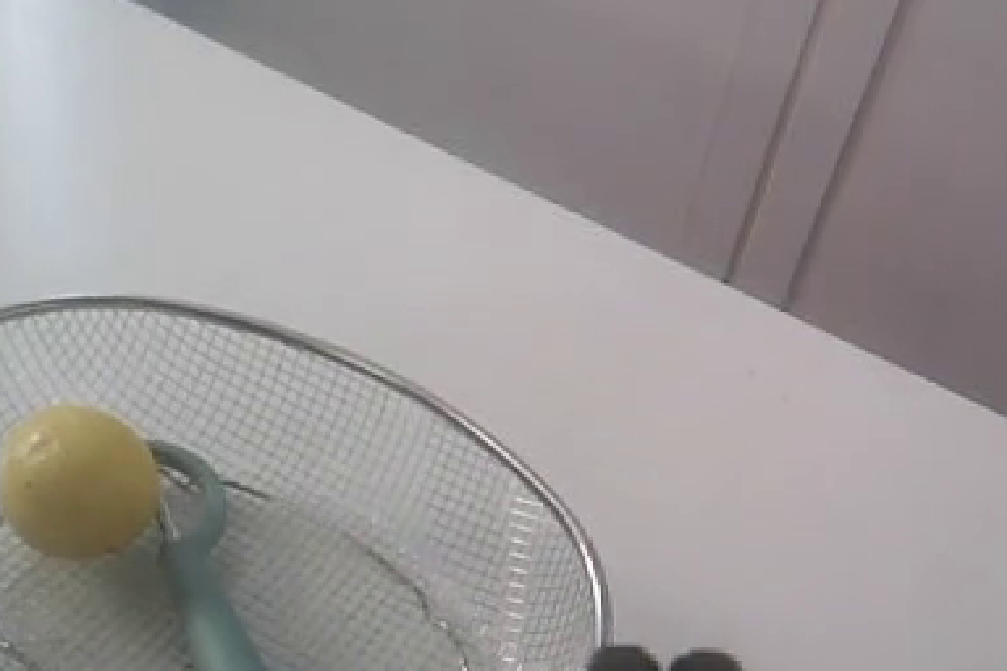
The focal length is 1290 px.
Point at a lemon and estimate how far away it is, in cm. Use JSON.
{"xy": [77, 473], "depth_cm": 49.4}
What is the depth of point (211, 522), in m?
0.56
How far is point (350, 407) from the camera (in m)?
0.57
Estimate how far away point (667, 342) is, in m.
0.73
